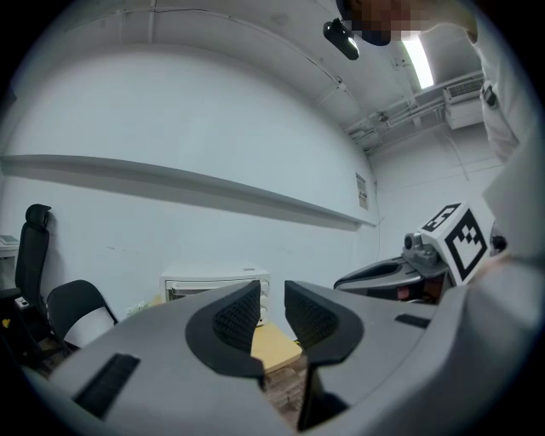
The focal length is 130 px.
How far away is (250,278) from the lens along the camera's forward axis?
49.3cm

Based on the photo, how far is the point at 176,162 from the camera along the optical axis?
0.604 metres

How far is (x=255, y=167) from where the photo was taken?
0.868 meters

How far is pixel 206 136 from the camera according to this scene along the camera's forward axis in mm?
704

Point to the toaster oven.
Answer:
[217, 285]

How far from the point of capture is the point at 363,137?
6.273 feet

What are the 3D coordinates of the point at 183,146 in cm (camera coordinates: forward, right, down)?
(62.7, -54.5, -43.5)

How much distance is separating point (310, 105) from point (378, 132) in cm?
139.8

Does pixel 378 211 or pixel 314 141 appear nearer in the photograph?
pixel 314 141

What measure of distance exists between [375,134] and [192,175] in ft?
9.500

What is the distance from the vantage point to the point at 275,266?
1048mm

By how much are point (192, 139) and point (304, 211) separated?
3.683 ft

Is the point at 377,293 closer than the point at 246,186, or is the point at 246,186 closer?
the point at 377,293

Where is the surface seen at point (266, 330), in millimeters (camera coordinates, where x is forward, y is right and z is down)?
(470, -29, 515)

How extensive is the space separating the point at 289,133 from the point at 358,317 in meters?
1.380

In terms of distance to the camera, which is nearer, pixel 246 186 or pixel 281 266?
pixel 246 186

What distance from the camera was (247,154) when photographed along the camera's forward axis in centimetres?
84.7

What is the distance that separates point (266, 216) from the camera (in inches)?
41.60
